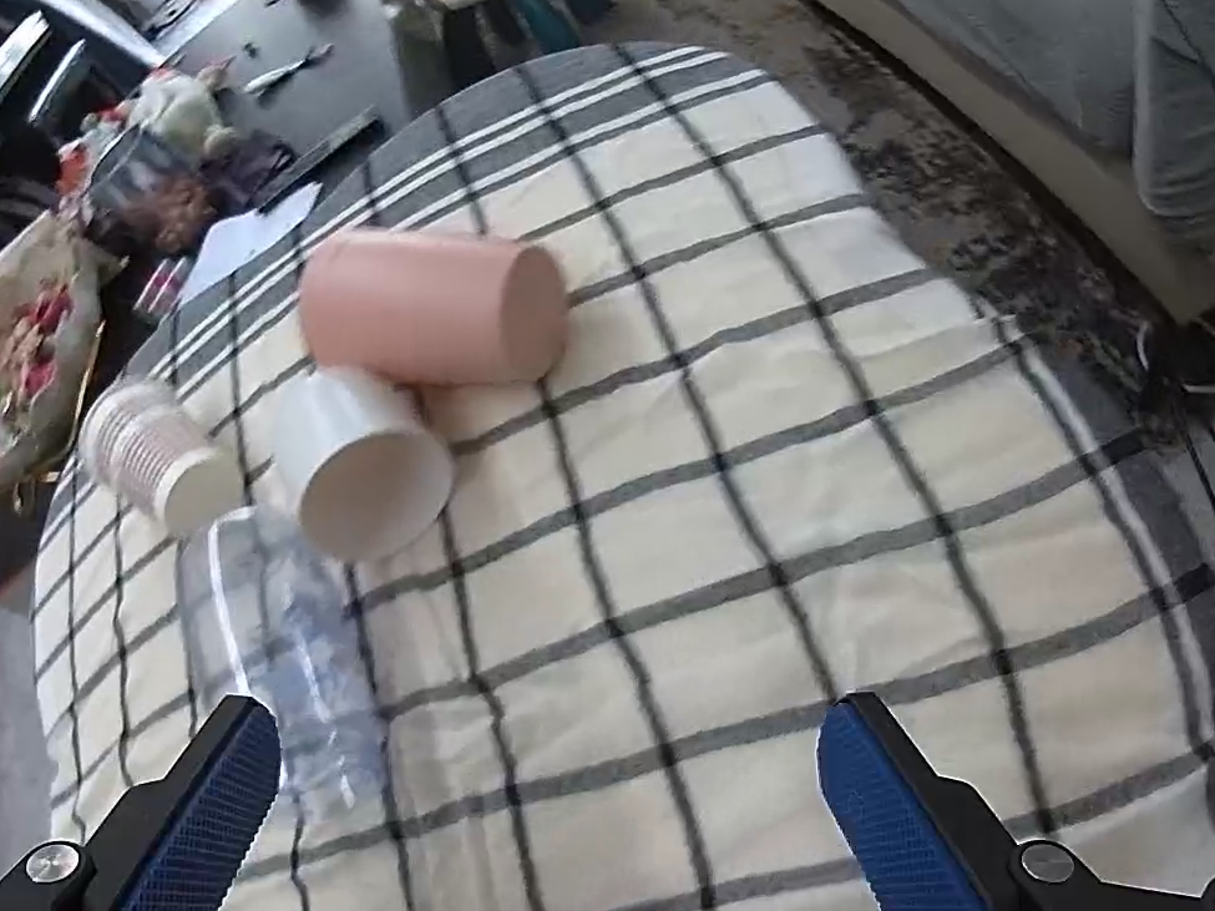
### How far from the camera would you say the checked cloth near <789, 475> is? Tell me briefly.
The checked cloth near <789, 475> appears at a camera distance of 26.8 centimeters.

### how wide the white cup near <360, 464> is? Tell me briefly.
The physical width of the white cup near <360, 464> comes out to 6.2 centimeters.

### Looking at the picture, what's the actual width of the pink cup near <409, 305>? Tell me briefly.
Measured across, the pink cup near <409, 305> comes to 6.6 centimeters.

